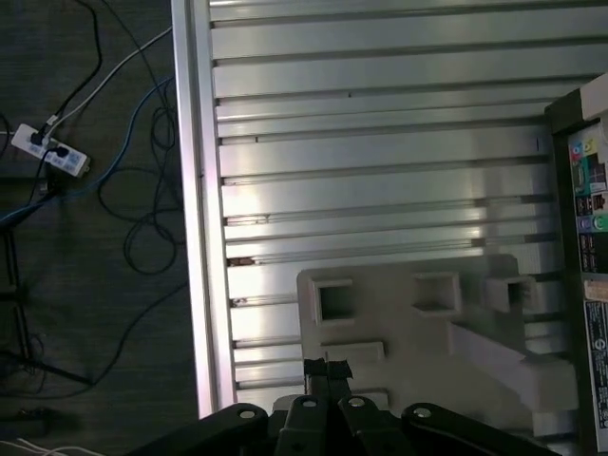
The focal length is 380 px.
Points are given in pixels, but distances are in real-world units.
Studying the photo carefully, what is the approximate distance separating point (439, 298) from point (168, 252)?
39.44 inches

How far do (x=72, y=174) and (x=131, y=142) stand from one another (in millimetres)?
202

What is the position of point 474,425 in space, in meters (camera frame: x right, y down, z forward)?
(0.048, 0.053, 0.103)

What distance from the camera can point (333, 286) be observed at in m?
0.32

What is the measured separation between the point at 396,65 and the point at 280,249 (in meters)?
0.22

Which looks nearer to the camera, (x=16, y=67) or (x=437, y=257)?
(x=437, y=257)

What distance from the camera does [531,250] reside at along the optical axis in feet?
1.21

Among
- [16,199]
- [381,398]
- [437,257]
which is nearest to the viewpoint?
[381,398]

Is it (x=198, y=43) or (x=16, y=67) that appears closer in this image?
(x=198, y=43)

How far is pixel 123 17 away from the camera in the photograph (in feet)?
3.95

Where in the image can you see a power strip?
(47, 153)

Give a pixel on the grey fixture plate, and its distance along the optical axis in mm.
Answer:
(408, 314), 357 mm

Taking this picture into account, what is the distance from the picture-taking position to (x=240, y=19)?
37.1 centimetres

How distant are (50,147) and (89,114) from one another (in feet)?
0.52

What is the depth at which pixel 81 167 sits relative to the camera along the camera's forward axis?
3.821 ft

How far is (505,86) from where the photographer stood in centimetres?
37.4

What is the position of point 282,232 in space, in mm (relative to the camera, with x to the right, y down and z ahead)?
(-19, -1, 366)

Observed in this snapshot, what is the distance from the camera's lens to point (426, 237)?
368 millimetres

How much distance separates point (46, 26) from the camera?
3.953 ft
